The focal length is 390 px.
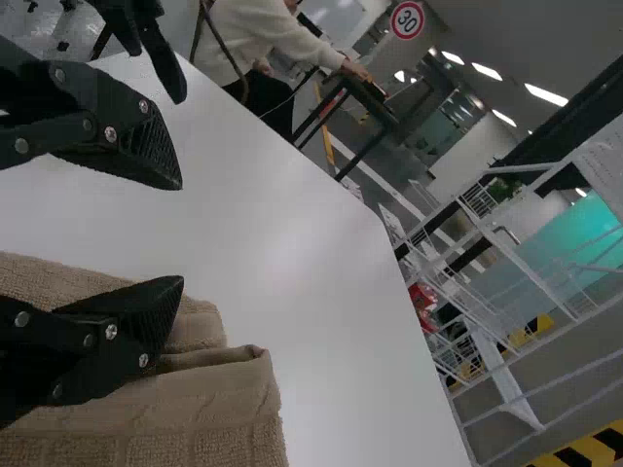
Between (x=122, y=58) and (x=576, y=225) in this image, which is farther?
(x=576, y=225)

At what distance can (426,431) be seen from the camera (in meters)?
0.417

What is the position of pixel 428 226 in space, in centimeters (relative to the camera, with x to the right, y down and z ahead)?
(65.3, -2.9, 222.1)

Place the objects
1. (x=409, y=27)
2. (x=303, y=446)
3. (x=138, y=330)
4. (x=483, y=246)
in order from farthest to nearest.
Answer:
(x=409, y=27), (x=483, y=246), (x=303, y=446), (x=138, y=330)

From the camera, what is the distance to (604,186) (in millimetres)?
1235

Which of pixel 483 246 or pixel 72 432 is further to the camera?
pixel 483 246

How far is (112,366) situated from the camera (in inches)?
4.91

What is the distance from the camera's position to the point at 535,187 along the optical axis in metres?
1.212

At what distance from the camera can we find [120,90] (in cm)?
13.8

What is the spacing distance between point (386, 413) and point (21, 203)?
36.9cm

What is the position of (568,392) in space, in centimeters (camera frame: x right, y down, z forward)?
(117.1, 75.0, 175.7)

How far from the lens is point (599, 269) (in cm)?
188.7

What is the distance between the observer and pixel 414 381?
47.5cm

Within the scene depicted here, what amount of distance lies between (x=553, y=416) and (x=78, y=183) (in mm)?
2136

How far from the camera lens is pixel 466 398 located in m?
2.053

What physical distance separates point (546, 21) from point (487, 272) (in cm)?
368.6

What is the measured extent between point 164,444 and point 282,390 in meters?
0.153

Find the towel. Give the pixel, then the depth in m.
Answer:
(175, 417), 0.174 m
